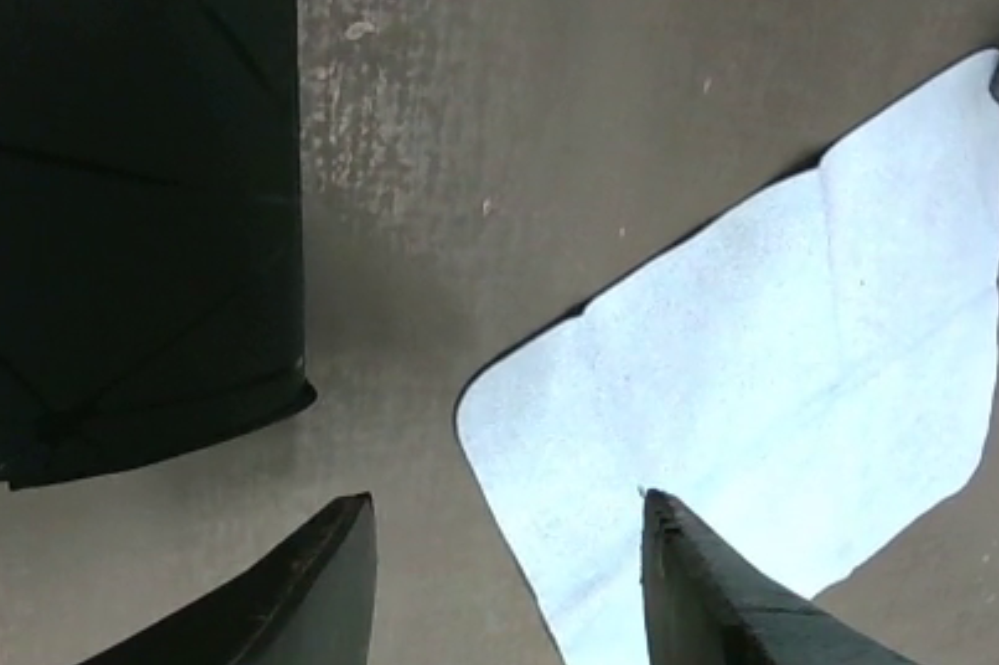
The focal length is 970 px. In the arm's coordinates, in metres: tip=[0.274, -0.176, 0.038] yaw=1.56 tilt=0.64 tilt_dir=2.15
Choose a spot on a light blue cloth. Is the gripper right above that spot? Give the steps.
Light blue cloth: pixel (792, 370)
Going straight down, the gripper lands at: (426, 440)
Gap right in the image ≈ 0.088 m
Gap up in the image ≈ -0.012 m, after correcting for the viewing angle (in raw pixels, the point is above the landing spot)
Image right, in the arm's axes = (cos(yaw), sin(yaw)) = (cos(1.56), sin(1.56)) = (0.011, 1.000)
Image up, in the arm's axes = (-sin(yaw), cos(yaw)) = (-1.000, 0.011)
Move = gap right × image right + gap up × image up = 0.088 × (0.011, 1.000) + (-0.012) × (-1.000, 0.011) = (0.013, 0.088) m
Target = tip + move = (0.274, -0.176) + (0.013, 0.088) = (0.287, -0.088) m
Length of the move = √(0.013² + 0.088²) = 0.089 m
Lined up (within 0.02 m)? 0.089 ≥ 0.02, so no
